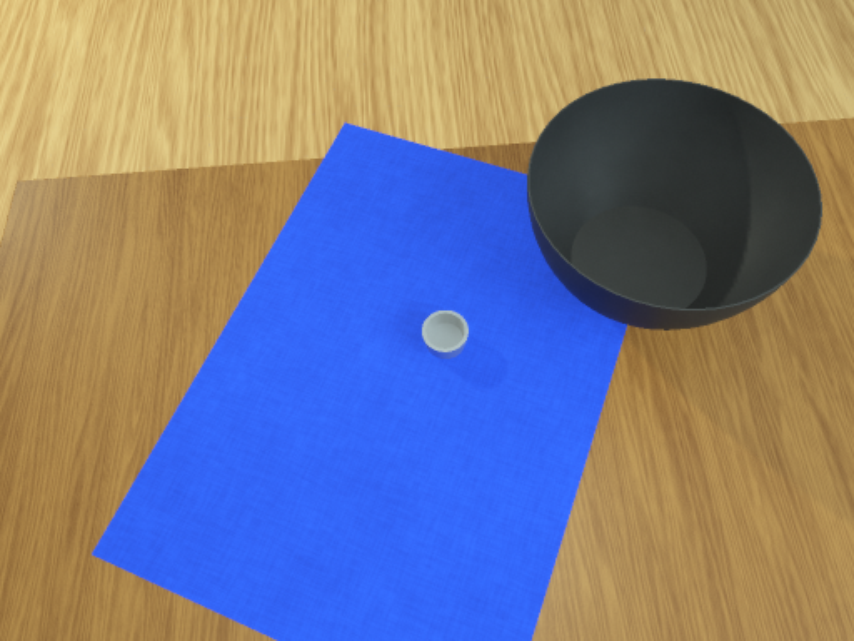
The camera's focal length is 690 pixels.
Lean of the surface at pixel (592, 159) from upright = 28 degrees
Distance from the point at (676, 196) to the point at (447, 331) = 20.1 centimetres
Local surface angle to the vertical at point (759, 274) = 26 degrees
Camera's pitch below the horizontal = 63 degrees
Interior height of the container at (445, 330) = 1.2 centimetres
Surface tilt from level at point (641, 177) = 55 degrees
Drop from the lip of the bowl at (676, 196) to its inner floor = 8.9 centimetres
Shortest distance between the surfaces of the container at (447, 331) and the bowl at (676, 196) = 6.8 centimetres
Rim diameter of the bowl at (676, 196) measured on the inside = 17.5 centimetres
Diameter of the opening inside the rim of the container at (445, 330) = 2.7 centimetres
